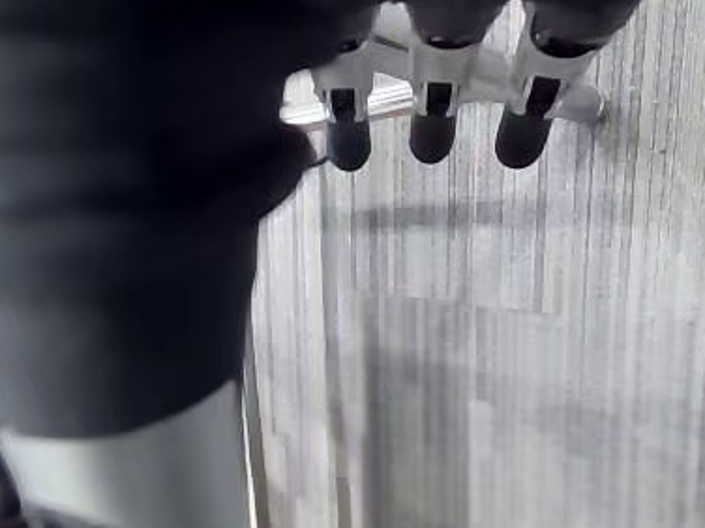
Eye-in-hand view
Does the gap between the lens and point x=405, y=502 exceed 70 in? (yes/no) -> no
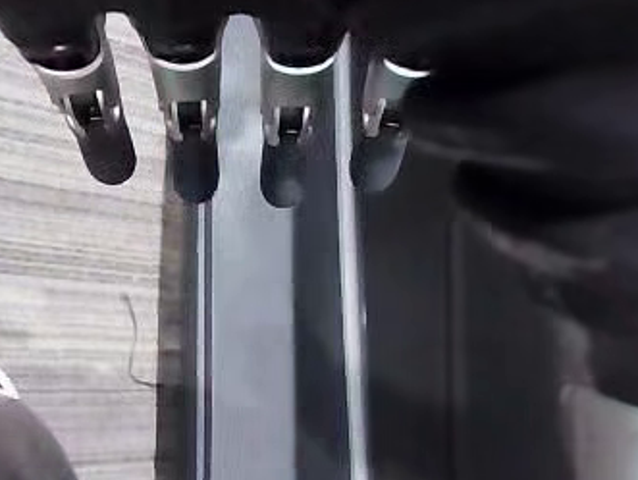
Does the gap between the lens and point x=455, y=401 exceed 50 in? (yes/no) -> no
